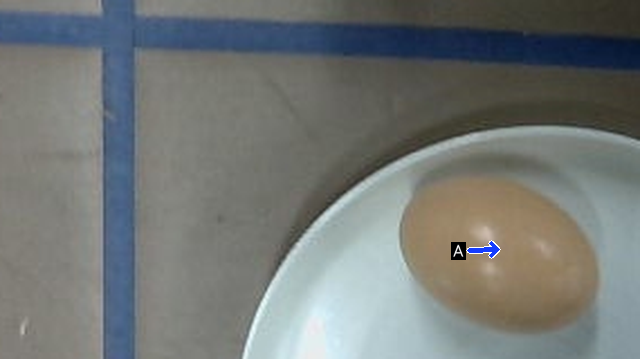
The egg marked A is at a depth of 29 cm.
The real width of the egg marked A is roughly 6 cm.
